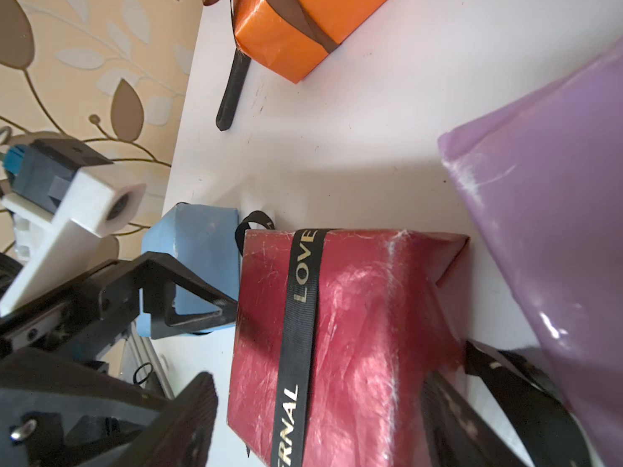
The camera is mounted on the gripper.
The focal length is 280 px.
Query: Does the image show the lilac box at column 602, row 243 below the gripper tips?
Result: no
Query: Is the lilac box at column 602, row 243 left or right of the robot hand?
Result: right
